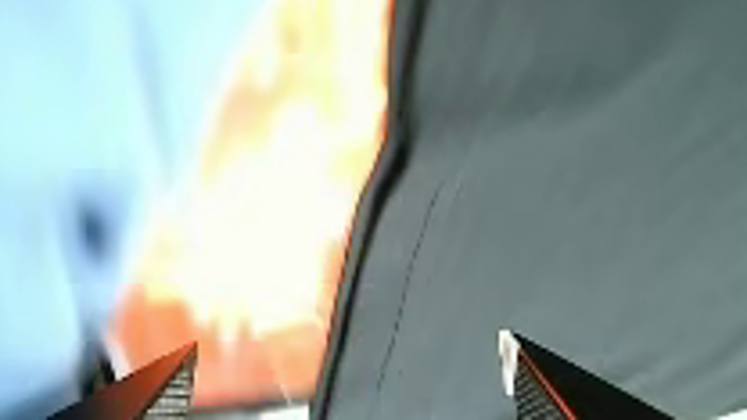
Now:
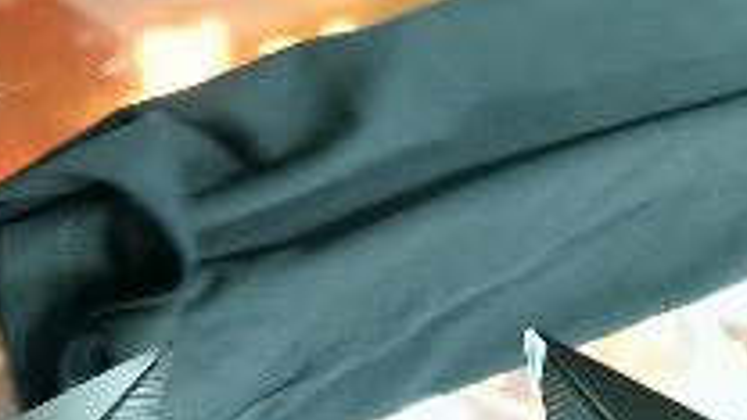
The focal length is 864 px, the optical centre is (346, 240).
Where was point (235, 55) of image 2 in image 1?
out of view
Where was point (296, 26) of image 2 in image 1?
out of view
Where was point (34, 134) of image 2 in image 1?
out of view
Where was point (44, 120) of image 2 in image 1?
out of view
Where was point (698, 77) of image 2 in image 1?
out of view
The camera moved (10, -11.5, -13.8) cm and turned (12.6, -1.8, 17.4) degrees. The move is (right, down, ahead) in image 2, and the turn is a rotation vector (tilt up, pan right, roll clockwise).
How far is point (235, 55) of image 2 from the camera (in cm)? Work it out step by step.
Match in image 1: out of view, so can't triangulate
Depth ≈ 26.6 cm
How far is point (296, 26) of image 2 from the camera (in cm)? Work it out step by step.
Match in image 1: out of view, so can't triangulate
Depth ≈ 27.1 cm
